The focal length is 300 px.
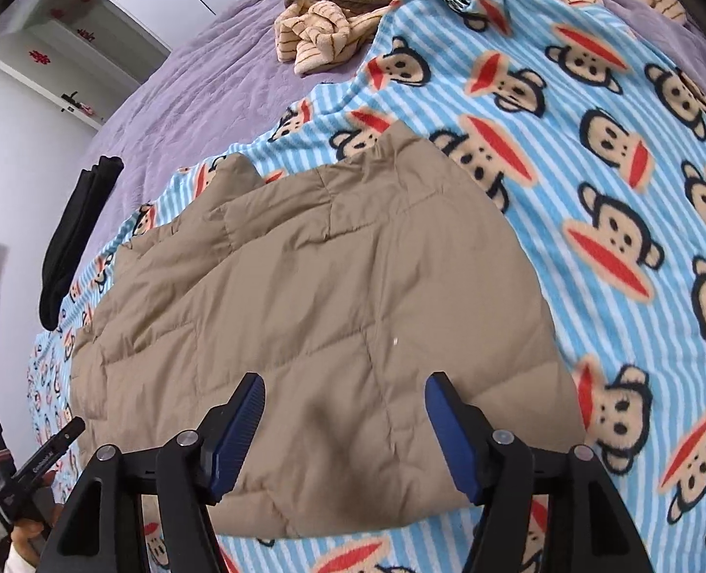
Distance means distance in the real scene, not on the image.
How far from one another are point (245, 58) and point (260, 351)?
0.664m

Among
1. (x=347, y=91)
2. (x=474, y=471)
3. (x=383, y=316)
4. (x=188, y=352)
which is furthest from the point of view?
(x=347, y=91)

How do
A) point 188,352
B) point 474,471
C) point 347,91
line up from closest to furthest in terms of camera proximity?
point 474,471 < point 188,352 < point 347,91

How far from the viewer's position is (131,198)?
0.444 metres

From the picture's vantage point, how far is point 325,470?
13.2cm

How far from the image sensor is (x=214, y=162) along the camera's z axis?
349mm

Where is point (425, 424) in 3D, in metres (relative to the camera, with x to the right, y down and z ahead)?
(0.035, 0.065, 0.129)

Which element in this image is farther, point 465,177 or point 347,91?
point 347,91

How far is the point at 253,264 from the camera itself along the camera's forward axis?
19.4 centimetres

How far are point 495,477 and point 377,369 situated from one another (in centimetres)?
9.0

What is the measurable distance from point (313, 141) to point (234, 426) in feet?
0.948

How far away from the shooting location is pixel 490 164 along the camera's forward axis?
0.199m

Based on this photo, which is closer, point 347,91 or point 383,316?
point 383,316

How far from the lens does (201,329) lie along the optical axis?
0.634ft

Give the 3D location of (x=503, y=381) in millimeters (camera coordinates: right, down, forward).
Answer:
(70, 43, 121)

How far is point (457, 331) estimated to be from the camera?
136mm

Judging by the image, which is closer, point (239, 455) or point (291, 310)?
point (239, 455)

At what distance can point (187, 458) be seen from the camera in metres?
0.060

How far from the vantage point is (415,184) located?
18.4 centimetres

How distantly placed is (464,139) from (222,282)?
217 mm

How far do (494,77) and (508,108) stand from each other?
47mm

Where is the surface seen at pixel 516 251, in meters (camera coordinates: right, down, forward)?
(0.086, -0.019, 0.141)

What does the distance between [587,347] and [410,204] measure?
0.494 feet
